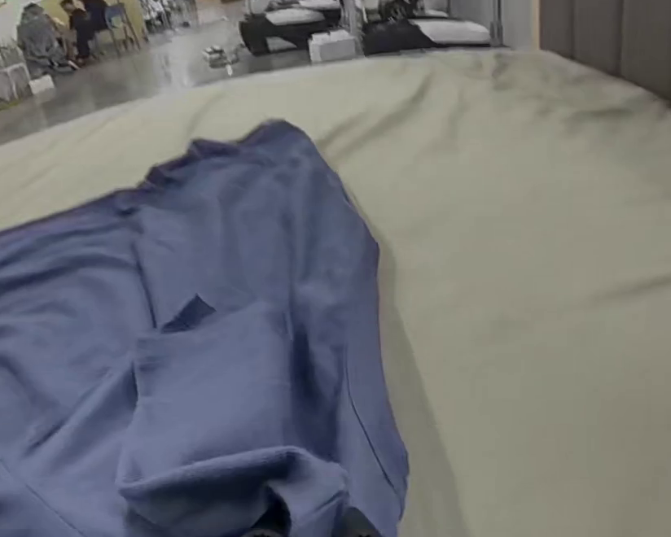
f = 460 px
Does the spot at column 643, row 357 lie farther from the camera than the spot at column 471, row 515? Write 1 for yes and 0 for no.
1

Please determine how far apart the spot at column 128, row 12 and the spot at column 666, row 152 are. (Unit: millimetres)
The distance is about 7531 millimetres.

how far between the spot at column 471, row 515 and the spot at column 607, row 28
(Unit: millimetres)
Just about 968 millimetres.

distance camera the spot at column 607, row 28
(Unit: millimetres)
The spot at column 607, row 28 sits about 761 millimetres away.

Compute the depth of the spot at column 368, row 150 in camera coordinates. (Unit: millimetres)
About 533 millimetres from the camera.

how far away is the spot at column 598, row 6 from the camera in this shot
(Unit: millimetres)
Maybe 765 millimetres.

